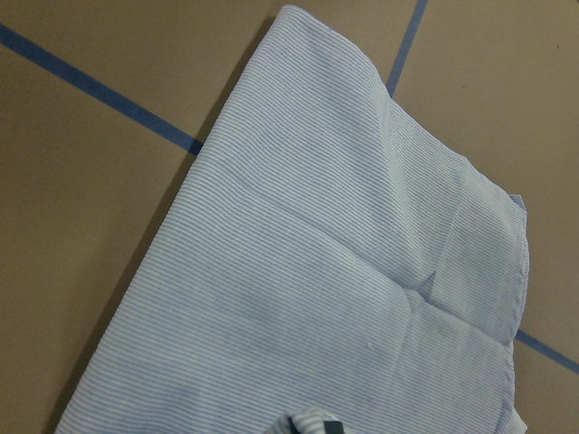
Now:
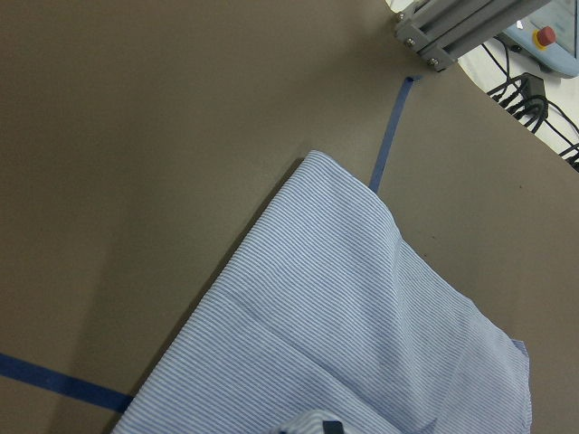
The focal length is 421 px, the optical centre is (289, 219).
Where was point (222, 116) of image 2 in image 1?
out of view
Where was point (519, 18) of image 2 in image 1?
out of view
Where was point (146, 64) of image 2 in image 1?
out of view
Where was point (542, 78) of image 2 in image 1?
out of view
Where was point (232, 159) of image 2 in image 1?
out of view
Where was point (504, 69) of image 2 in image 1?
out of view
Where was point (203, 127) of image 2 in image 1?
out of view
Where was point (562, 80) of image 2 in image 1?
out of view
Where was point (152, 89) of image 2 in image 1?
out of view
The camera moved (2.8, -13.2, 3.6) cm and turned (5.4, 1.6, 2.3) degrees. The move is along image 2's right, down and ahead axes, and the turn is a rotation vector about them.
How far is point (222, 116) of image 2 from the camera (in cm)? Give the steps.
Same point in image 1: out of view, so can't triangulate
Depth by eye: about 31.0 cm
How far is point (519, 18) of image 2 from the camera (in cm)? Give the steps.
Same point in image 1: out of view, so can't triangulate
Depth by eye: about 34.3 cm
